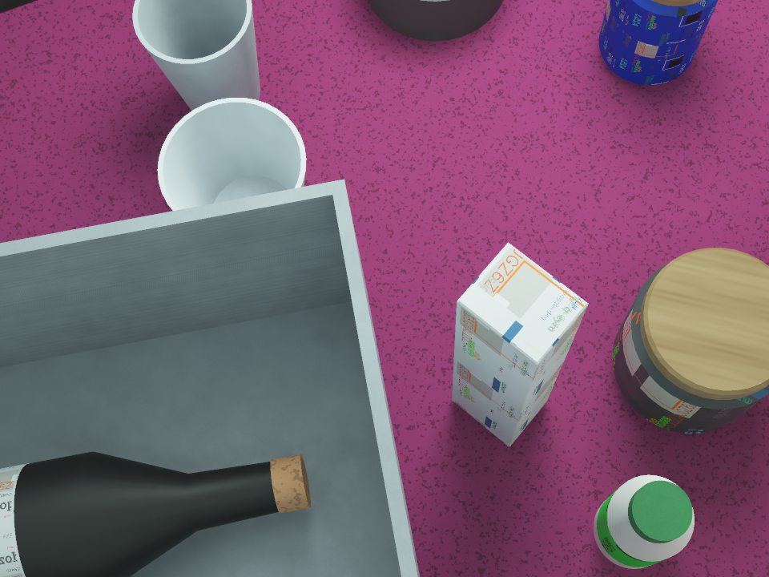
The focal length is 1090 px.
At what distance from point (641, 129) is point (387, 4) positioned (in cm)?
18.6

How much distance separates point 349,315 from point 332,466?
0.09m

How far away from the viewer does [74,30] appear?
2.485ft

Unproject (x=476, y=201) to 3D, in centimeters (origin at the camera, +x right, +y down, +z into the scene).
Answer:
(5.9, -5.6, 70.3)

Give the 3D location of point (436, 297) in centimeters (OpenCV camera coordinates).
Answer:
(3.3, 0.6, 68.3)

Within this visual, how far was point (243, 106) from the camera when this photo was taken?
0.65m

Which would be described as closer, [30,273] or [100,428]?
[30,273]

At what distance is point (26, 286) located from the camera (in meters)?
0.56

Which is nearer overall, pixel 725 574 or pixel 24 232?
pixel 725 574

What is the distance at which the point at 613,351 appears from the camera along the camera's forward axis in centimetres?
65.8

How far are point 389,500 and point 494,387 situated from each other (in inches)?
4.05

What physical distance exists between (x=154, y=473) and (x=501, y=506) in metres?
0.20

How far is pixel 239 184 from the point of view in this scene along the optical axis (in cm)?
71.0

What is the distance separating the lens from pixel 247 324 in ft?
2.23

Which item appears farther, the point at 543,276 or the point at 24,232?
the point at 24,232

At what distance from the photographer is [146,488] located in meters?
0.59

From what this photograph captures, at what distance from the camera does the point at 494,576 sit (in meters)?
0.63
